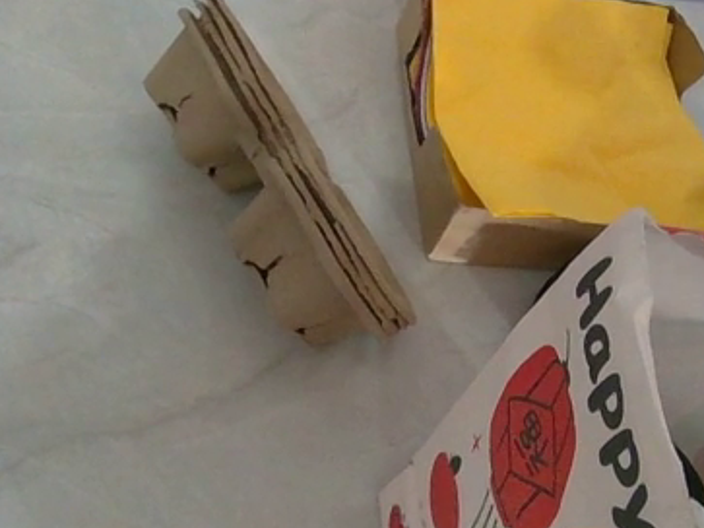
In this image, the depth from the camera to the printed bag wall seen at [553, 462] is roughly 20.8 cm.
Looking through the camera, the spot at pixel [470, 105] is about 49.8 cm away.
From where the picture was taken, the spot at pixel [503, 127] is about 49.6 cm away.
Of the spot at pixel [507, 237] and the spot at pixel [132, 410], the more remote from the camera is the spot at pixel [507, 237].
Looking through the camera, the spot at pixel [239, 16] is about 54.7 cm away.
